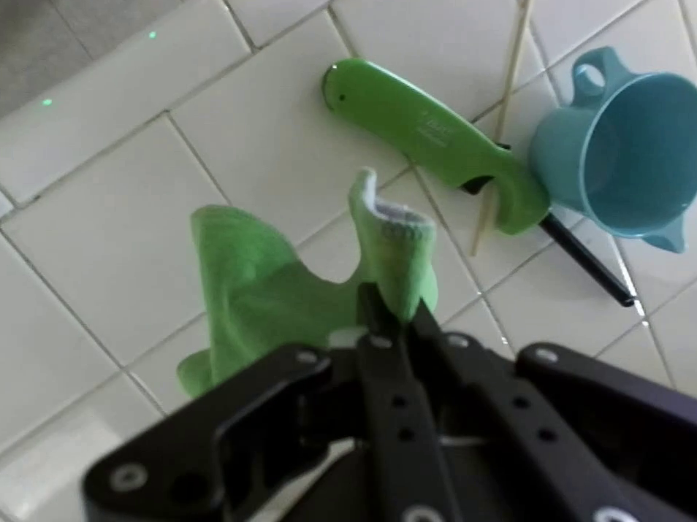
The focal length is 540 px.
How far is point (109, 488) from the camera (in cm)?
8.3
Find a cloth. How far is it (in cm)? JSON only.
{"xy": [261, 280], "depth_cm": 18.6}
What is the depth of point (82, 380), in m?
0.322
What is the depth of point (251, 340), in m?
0.173
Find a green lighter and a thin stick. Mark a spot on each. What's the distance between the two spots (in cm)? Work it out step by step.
Green lighter: pixel (423, 128), depth: about 31.8 cm
Thin stick: pixel (511, 84), depth: about 34.9 cm
Gap across the image: about 7.4 cm
Depth gap = 34.9 - 31.8 = 3.1 cm
Total distance = sqrt(gap across the image^2 + depth gap^2) = sqrt(7.4^2 + 3.1^2) = 8.0 cm
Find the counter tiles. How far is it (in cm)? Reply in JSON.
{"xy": [65, 310], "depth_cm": 31.0}
